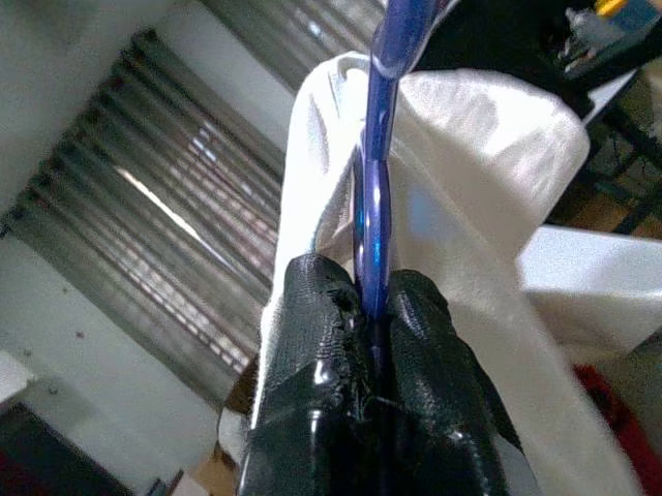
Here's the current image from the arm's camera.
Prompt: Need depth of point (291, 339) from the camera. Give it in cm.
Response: 6.6

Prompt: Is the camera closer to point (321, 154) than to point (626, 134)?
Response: yes

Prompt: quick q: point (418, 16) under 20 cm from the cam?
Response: yes

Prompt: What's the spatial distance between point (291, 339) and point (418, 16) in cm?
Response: 5.8

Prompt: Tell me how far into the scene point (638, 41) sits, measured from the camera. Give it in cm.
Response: 87.2

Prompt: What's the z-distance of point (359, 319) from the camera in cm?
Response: 6.8

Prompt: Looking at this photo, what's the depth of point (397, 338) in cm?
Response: 7.0

